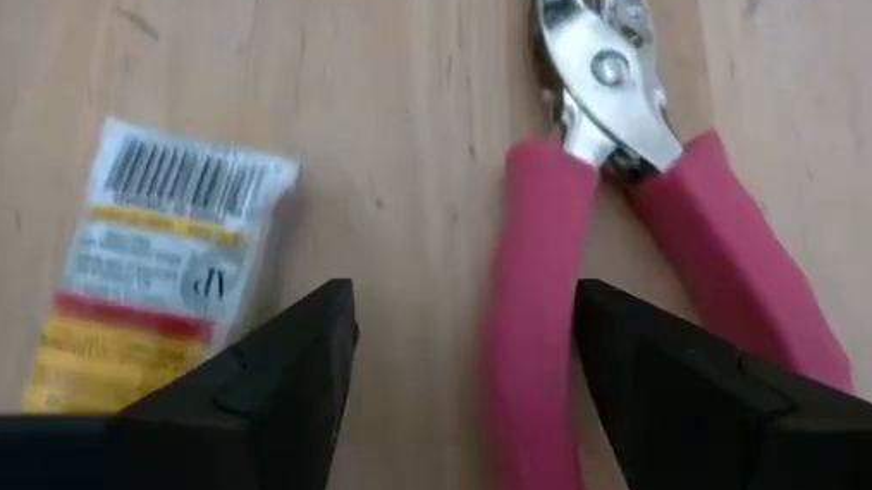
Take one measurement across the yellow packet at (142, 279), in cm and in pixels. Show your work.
Physical size: about 2.7 cm
Endpoints: (68, 258), (248, 311)
Apparent size = sqrt((248 - 68)^2 + (311 - 258)^2) = 188 px
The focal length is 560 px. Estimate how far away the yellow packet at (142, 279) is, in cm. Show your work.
Depth = focal length * physical size / apparent size = 560 * 2.7 / 188 = 8.0 cm
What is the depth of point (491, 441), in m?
0.098
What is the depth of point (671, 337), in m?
0.079
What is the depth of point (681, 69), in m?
0.119
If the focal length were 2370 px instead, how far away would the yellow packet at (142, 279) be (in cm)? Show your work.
Depth = focal length * physical size / apparent size = 2370 * 2.7 / 188 = 34.0 cm
